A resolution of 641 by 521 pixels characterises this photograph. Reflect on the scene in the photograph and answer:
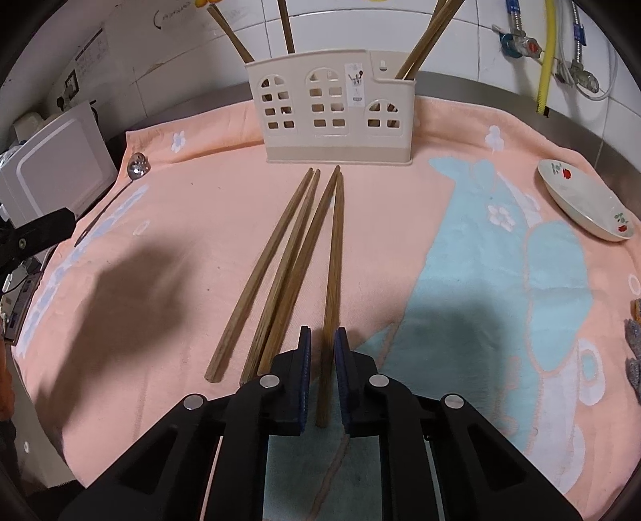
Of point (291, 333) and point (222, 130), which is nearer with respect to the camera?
point (291, 333)

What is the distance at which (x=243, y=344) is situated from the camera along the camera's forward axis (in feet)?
0.449

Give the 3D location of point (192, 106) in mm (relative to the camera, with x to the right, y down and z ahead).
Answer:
(-235, -306, 334)

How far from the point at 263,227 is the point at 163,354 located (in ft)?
0.432

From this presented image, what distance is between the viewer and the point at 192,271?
0.182m

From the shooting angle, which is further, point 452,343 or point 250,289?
point 250,289

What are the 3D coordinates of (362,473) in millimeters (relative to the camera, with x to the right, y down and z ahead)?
(20, 93, 85)

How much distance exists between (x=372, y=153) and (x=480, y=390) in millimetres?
260

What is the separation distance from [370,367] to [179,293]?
15.3 centimetres

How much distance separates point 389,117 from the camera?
223mm

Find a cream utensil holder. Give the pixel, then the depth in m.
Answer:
[333, 116], 0.235 m

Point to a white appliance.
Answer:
(52, 168)

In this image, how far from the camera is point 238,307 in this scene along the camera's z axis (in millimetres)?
153

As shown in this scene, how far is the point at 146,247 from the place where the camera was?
0.709 ft

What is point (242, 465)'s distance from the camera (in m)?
0.042

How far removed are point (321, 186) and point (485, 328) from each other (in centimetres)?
19.9

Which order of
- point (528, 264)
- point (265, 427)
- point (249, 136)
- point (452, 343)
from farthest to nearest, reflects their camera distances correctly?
point (249, 136) > point (528, 264) > point (452, 343) > point (265, 427)

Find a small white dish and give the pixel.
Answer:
(585, 200)

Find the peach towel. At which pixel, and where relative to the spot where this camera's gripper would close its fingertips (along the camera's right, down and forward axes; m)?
[192, 225], offset (-0.132, -0.086, 0.098)

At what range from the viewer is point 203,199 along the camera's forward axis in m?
0.261

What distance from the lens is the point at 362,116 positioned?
0.749ft
